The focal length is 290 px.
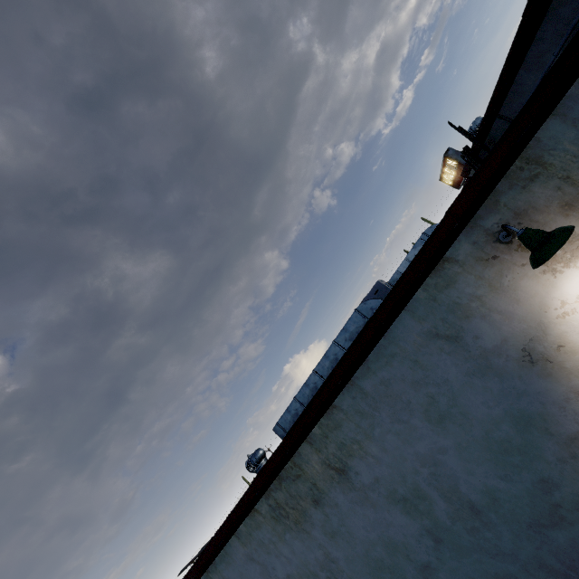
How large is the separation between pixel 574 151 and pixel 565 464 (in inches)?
130

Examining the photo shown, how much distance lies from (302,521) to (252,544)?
3.96 feet

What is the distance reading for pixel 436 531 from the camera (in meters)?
3.72

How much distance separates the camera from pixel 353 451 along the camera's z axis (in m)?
4.12

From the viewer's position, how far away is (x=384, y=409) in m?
3.90

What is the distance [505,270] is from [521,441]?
6.35 ft

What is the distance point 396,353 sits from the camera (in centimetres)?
378

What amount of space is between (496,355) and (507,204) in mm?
1699

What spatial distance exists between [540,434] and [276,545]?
4285 millimetres

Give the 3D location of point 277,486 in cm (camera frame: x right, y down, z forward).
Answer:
(-20, 320, 470)

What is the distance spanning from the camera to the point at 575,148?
2920mm

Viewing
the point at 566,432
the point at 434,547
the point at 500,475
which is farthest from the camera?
the point at 434,547

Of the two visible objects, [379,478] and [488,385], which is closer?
[488,385]

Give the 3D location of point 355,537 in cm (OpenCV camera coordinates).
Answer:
(96, 360, 420)

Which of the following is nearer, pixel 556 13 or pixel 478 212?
pixel 478 212

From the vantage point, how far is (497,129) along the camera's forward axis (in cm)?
726

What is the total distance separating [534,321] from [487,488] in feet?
6.81

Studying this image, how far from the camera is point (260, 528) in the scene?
16.1ft

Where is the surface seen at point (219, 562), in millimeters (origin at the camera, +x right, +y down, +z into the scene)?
(-1297, 5046, 5355)

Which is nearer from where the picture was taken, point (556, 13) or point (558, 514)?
point (558, 514)

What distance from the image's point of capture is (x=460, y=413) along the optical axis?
3520 millimetres

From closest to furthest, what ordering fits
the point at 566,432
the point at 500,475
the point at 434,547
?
the point at 566,432 < the point at 500,475 < the point at 434,547

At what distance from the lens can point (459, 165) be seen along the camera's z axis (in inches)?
651
